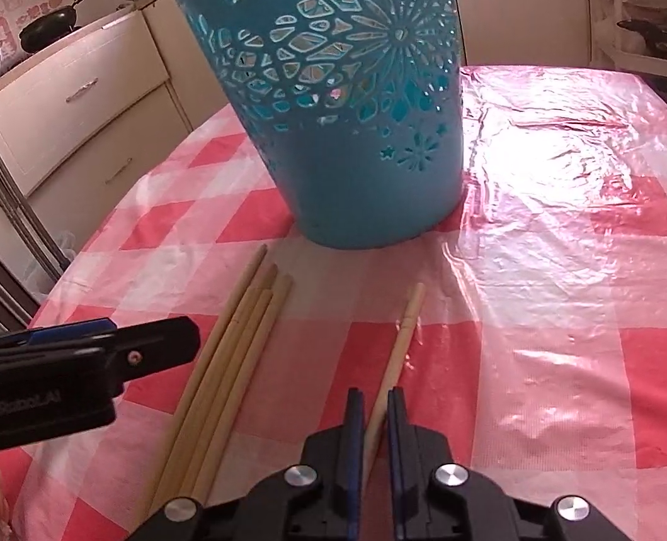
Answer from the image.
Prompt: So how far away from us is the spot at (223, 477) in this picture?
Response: By my estimate, the spot at (223, 477) is 13 cm from the camera.

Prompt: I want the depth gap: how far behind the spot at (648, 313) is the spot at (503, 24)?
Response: Seen from the camera, the spot at (503, 24) lies further off than the spot at (648, 313) by about 72 cm.

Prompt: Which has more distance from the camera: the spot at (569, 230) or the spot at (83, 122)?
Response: Of the pair the spot at (83, 122) and the spot at (569, 230), the one farther out is the spot at (83, 122).

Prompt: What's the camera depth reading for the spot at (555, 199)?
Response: Relative to the camera, the spot at (555, 199) sits at a depth of 18 cm.

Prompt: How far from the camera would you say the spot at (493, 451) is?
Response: From where the picture was taken, the spot at (493, 451) is about 10 cm away.

